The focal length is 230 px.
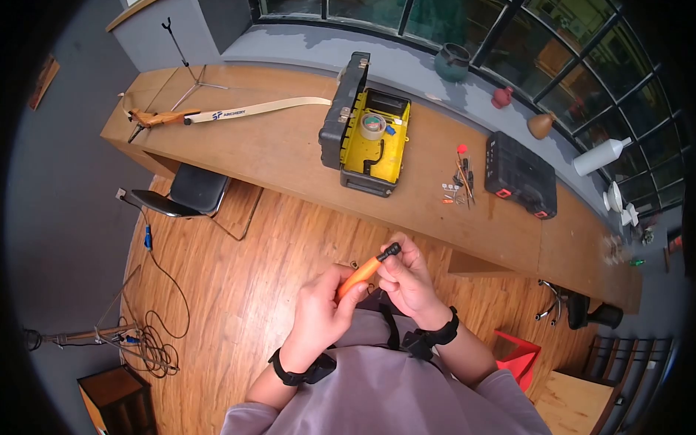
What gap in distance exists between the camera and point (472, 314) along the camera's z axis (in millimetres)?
1485

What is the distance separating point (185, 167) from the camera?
1093mm

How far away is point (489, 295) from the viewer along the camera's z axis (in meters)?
1.544

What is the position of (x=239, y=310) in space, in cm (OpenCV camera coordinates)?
(-75.4, 63.7, 135.3)

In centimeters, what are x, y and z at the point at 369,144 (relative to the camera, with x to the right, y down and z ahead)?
(7.7, -26.5, 79.7)

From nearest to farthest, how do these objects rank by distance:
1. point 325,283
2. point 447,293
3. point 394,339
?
point 325,283
point 394,339
point 447,293

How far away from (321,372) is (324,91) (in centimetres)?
94.0

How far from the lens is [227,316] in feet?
4.332

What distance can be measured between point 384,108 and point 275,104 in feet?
1.408

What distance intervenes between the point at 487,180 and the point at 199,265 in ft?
5.994

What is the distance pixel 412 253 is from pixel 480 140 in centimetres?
80.1

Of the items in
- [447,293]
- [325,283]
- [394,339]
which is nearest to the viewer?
[325,283]

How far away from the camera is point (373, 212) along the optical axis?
2.469 ft

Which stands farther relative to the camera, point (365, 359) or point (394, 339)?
point (394, 339)

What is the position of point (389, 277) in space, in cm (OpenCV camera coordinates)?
(6.2, 9.0, 33.0)

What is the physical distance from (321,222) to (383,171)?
84.6 centimetres

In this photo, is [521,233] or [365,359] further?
[521,233]

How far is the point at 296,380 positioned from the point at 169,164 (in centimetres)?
142.7

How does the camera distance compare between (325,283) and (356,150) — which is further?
(356,150)

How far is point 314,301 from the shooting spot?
0.913 feet

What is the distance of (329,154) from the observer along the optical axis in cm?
55.6

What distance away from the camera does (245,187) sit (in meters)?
1.505

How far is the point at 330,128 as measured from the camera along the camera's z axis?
0.494 metres
